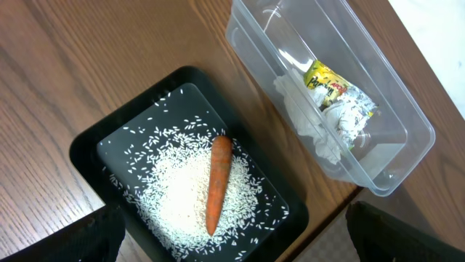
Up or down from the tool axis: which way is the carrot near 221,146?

down

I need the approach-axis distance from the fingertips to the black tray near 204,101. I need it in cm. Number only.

25.4

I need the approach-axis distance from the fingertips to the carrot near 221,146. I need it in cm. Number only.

20.2

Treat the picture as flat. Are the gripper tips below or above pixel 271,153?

below

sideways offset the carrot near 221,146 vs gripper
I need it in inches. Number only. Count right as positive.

-0.6

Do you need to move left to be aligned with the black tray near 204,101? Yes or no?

yes

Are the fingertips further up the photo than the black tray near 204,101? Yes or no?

no

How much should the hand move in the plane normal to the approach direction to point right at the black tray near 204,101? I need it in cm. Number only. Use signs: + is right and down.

(-4.3, 3.9)

